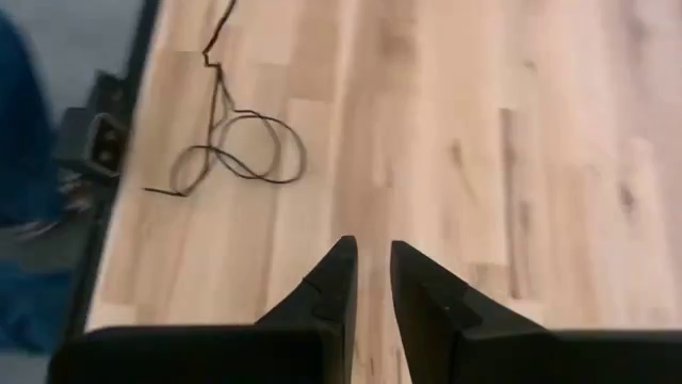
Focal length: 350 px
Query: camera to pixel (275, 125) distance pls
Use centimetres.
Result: 33.3 cm
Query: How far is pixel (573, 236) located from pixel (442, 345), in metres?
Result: 0.348 m
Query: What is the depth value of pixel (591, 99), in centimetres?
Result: 38.3 cm
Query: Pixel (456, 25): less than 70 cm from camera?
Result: yes
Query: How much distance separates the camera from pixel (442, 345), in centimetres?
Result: 6.6 cm
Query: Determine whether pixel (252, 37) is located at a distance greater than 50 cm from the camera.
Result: no
